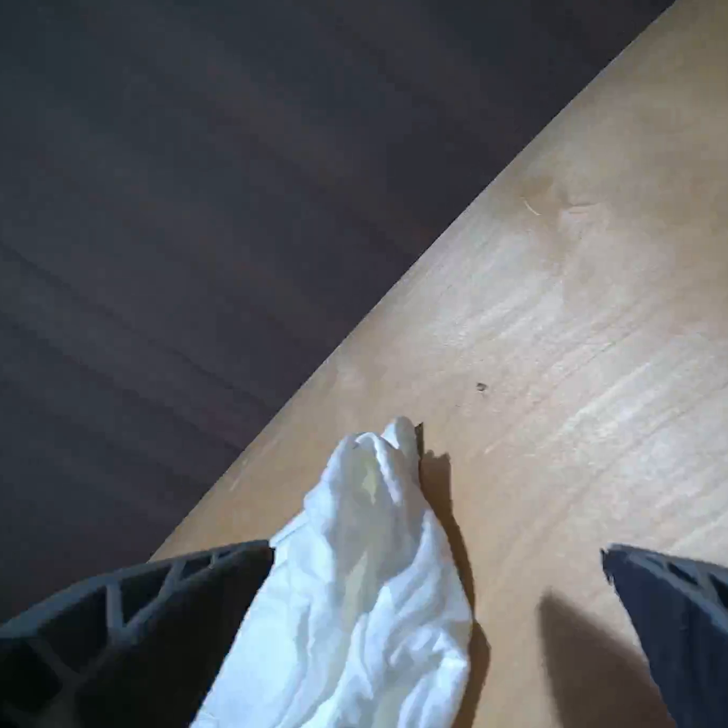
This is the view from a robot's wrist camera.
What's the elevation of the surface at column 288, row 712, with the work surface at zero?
Roughly 0.6 inches
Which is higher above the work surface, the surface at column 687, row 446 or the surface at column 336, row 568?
The surface at column 336, row 568
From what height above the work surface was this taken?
Roughly 5.1 inches
